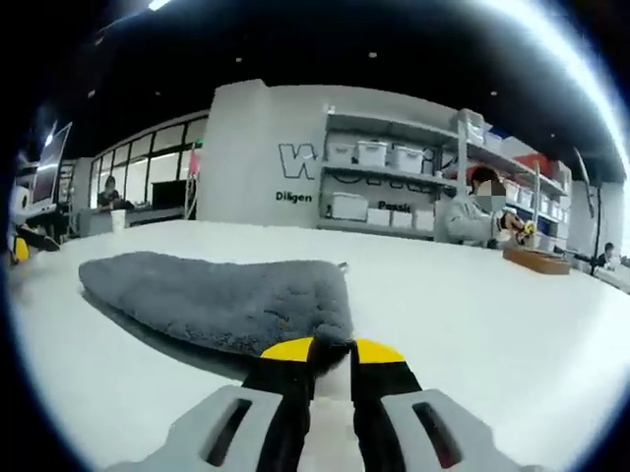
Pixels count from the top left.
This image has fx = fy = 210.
The seated person at <472, 218> is at a depth of 103 cm.
The table stand storage shelves at <394, 182> is at a depth of 247 cm.
The surface at <391, 211> is at a depth of 220 cm.
The surface at <175, 168> is at a depth of 301 cm.
The surface at <451, 235> is at a depth of 114 cm.
The surface at <260, 171> is at a depth of 249 cm.
Comparing the surface at <484, 201> and the surface at <337, 222>, the smaller distance from the camera belongs to the surface at <484, 201>.
